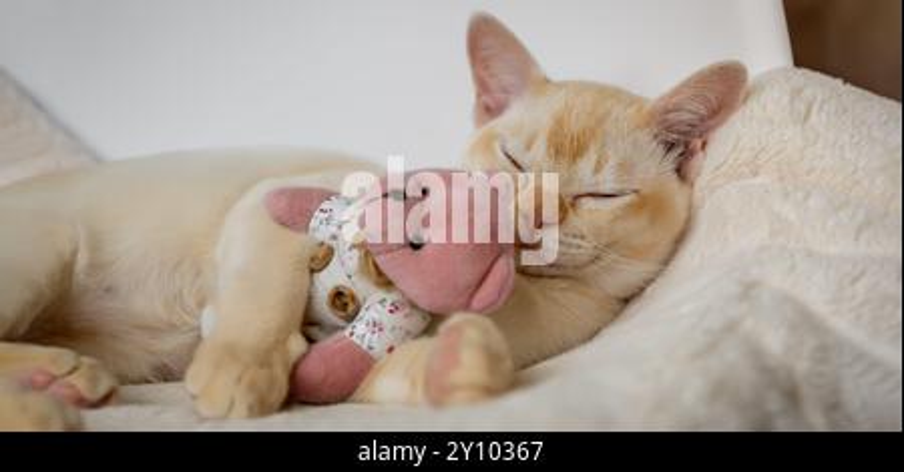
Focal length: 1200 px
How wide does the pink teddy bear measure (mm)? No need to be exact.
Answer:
85 mm wide.
